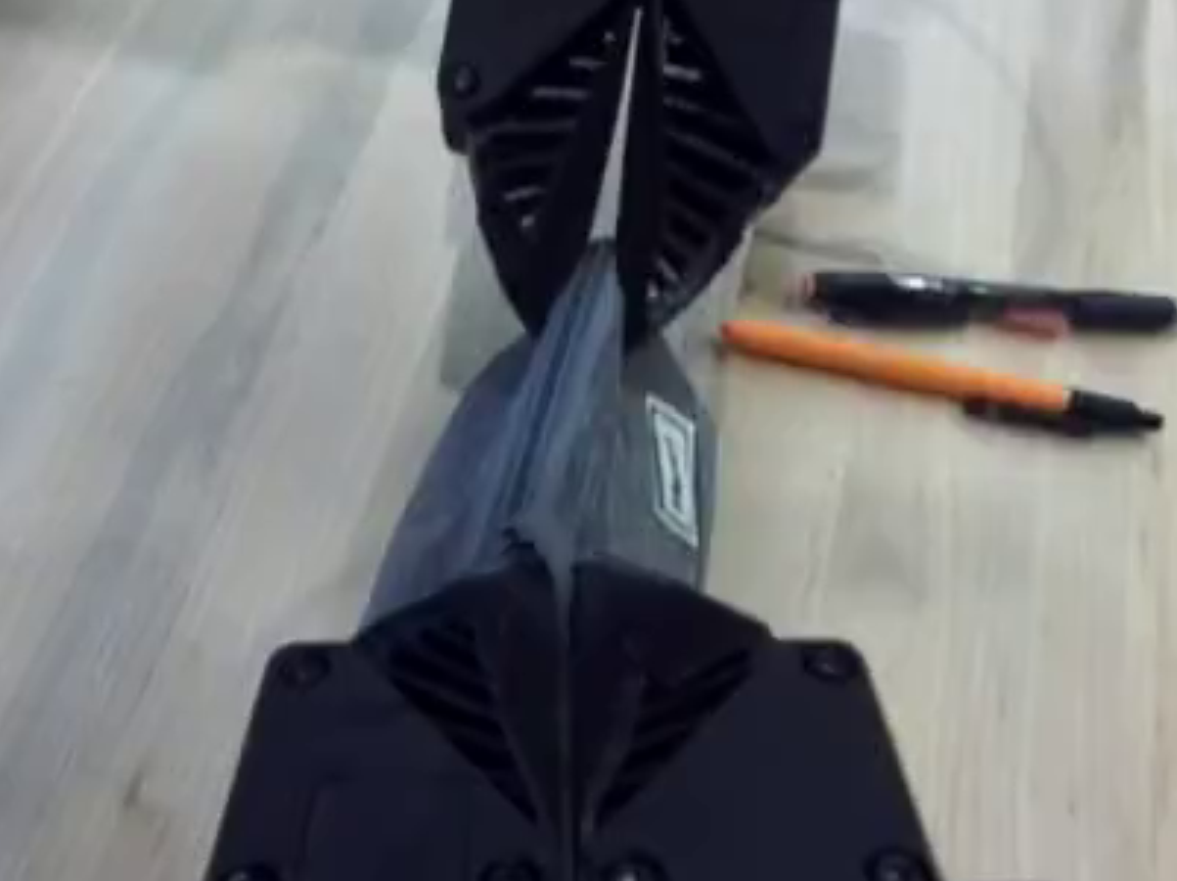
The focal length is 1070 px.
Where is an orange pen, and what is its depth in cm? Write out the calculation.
Pixel: (1011, 400)
Opposite edges: (722, 332), (1148, 431)
Apparent size = sqrt((1148 - 722)^2 + (431 - 332)^2) = 437 px
Physical size ≈ 14.2 cm
Distance = focal length * physical size / apparent size = 1070 * 14.2 / 437 = 34.8 cm
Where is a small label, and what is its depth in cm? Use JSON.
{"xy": [673, 430], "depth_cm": 26.3}
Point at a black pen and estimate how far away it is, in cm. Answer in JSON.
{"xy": [870, 298], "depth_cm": 35.4}
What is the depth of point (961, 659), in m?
0.314
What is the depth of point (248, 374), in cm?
32.7
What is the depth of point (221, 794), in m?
0.276
